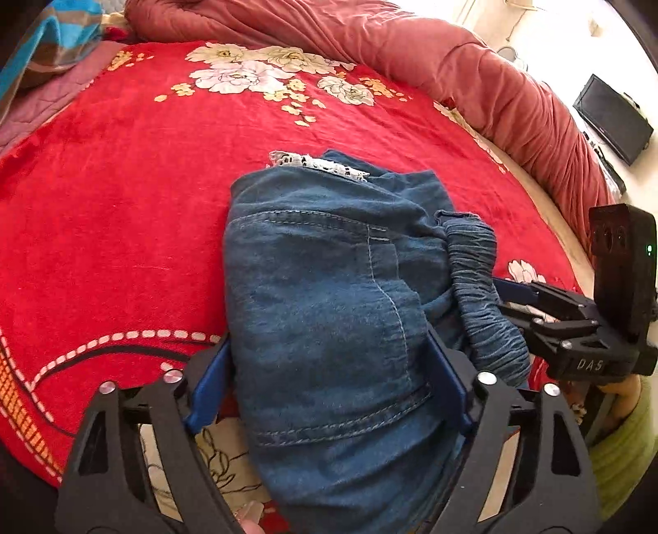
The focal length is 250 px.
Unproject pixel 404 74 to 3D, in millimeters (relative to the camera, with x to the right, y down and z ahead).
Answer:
(189, -471, 484)

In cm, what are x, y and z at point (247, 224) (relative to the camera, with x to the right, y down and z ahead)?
(-3.7, -1.8, 11.2)

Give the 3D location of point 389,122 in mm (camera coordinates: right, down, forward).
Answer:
(94, -215, 337)

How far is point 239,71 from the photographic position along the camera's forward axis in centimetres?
29.6

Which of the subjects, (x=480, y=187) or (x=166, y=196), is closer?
(x=166, y=196)

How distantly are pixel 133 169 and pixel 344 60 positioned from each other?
0.542 m

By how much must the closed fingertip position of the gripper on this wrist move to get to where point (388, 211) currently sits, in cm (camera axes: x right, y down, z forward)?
(3.3, -6.2, 0.1)

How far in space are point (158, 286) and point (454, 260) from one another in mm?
158

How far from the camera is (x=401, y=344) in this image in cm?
9.3

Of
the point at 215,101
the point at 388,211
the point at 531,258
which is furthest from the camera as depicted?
the point at 531,258

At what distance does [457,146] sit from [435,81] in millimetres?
289

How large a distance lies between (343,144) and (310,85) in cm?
17.8

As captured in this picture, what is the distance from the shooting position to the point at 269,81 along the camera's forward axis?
0.961 ft

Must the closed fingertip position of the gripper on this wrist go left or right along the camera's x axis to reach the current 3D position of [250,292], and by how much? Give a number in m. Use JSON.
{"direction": "left", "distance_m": 0.031}

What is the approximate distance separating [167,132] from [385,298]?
0.233 m

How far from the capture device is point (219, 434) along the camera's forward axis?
8.6 centimetres

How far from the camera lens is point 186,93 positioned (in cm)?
22.6

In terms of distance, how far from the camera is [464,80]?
1.640ft

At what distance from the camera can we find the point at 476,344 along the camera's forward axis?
96 mm

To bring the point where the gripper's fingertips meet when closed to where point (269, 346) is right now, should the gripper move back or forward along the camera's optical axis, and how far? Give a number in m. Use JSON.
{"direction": "back", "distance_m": 0.042}

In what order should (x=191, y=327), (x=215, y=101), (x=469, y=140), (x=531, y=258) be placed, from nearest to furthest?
(x=191, y=327) → (x=215, y=101) → (x=531, y=258) → (x=469, y=140)

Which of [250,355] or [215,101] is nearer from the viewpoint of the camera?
[250,355]

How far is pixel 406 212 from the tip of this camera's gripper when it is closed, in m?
0.077

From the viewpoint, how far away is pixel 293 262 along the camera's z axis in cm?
10.6

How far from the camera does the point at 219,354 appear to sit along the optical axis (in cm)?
8.6

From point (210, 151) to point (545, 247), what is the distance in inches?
18.37

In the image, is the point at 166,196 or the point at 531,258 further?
the point at 531,258
